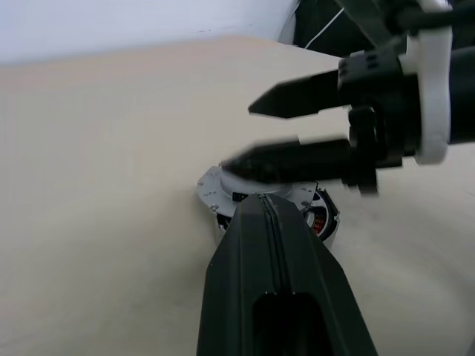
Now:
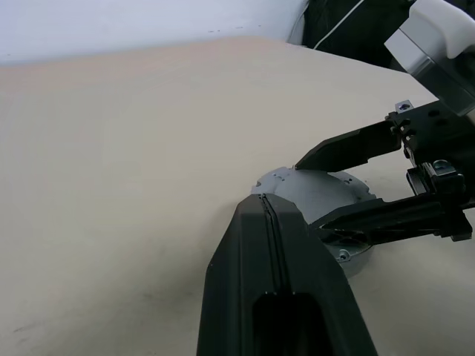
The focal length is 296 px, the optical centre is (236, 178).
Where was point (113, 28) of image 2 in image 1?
[106, 29]
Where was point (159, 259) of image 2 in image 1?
[139, 246]
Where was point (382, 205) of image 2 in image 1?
moved
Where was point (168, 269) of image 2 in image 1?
[146, 255]
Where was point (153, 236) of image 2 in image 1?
[134, 225]
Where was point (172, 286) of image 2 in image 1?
[148, 269]
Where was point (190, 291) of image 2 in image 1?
[164, 273]
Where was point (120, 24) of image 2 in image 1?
[112, 24]
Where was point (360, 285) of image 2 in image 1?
hidden
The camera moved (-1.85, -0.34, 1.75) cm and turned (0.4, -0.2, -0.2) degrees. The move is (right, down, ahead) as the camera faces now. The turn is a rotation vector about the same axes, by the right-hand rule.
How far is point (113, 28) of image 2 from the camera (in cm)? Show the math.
Same point in image 1: (106, 29)
Lens distortion: small
Without the rotation = (106, 29) rotated by (-0.4, 0.2, 0.2) degrees = (108, 31)
Disparity in x = 108 - 113 = -5 px, too small to triangulate
Depth by eye ~ 59.1 cm
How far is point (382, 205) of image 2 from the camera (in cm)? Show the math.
Same point in image 1: it moved, so can't triangulate
Depth by eye ~ 14.9 cm
